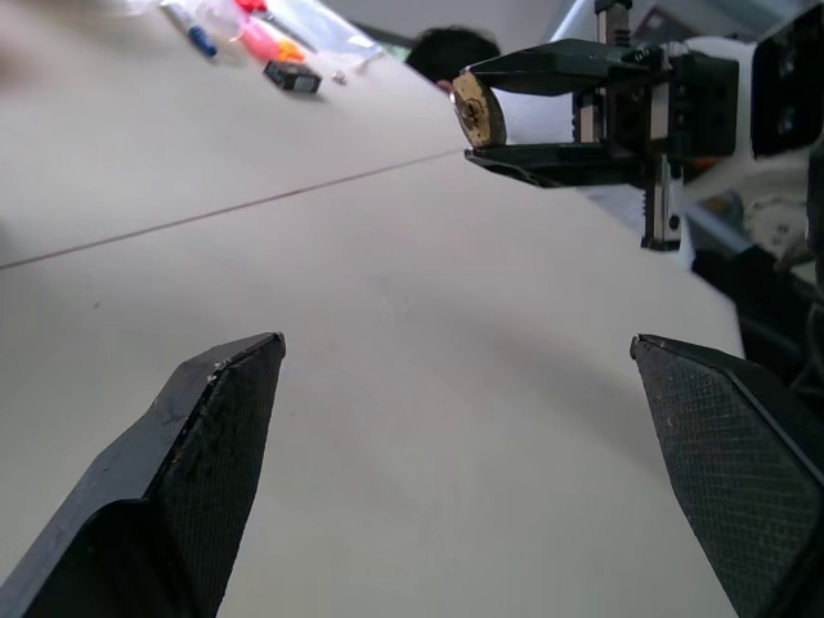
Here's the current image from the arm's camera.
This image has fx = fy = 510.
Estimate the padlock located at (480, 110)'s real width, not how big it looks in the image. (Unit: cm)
Roughly 1.5 cm
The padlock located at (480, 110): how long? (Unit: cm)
Roughly 2.8 cm
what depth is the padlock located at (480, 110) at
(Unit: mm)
Roughly 180 mm
